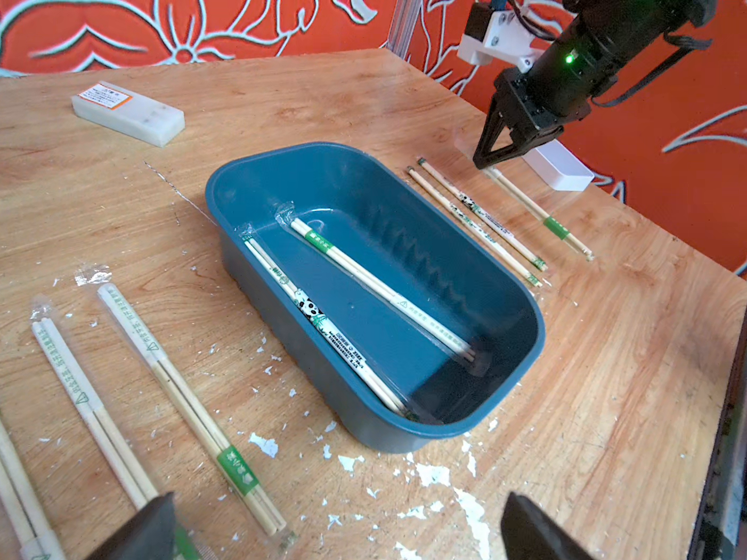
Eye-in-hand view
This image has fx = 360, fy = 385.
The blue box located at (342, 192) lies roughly 297 mm from the fingertips.
